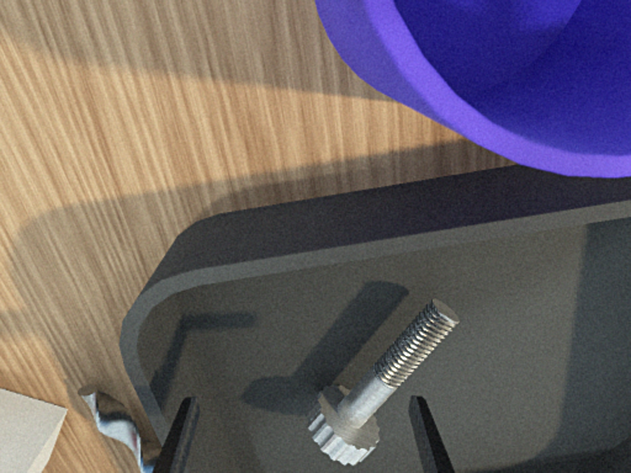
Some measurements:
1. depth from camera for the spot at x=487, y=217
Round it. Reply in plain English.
Close to 10cm.
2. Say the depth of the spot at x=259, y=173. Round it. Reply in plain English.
Somewhere near 13cm.
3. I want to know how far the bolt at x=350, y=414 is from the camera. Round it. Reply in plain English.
Roughly 15cm from the viewpoint.
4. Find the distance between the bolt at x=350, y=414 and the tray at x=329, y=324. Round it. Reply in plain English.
I'd say 3cm.
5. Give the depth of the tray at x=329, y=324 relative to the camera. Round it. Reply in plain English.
Estimated at 16cm.
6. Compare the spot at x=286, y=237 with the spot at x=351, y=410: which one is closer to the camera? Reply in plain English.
It's the spot at x=286, y=237.
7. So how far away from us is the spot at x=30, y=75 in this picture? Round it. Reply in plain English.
The depth is 12cm.
